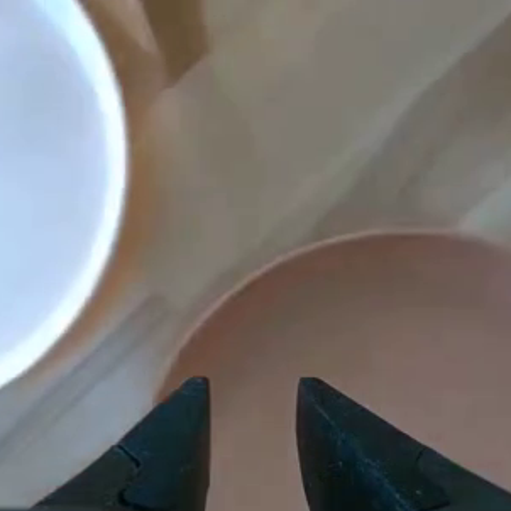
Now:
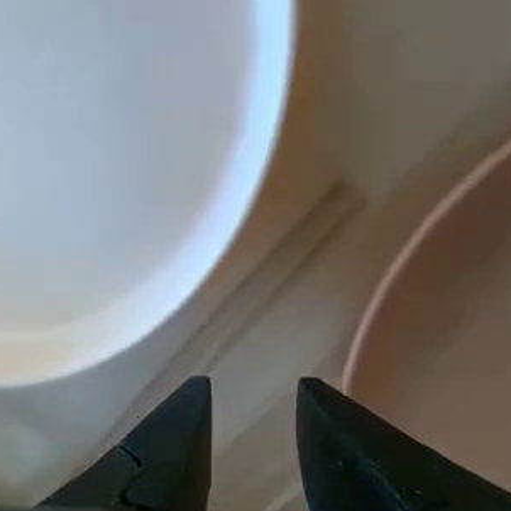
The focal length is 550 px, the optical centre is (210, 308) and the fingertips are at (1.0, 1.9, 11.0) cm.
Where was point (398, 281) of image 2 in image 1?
[193, 343]
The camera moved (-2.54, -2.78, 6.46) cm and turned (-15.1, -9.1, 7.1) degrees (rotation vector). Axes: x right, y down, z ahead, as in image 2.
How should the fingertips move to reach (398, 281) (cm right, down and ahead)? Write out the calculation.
Match in image 1: (193, 343)
Lens distortion: small
With the camera's turn undone = (193, 343) rotated by (15.1, 9.1, -7.1) degrees = (277, 193)
Disparity in x = 277 - 398 = -121 px
Pixels from centre = 277 - 210 = 67 px
Depth = (focal length × move right - pixels from centre × move ahead) / disparity = (550 × (-2.54) - 67 × 6.46) / (-121) = (-1397 - 432.82) / (-121) = -1829.82 / (-121) = 15.1 cm
Right of the camera = (x - centre x) × depth / focal length = (398 - 210) × 15.1 / 550 = 5.2 cm
Down from the camera = (y - centre y) × depth / focal length = (281 - 308) × 15.1 / 550 = -0.7 cm
Offset = (right, down, depth) - fingertips = (5.2, -0.7, 15.1) - (1.0, 1.9, 11.0) = (4.2, -2.6, 4.1) cm
Between the fingers? no
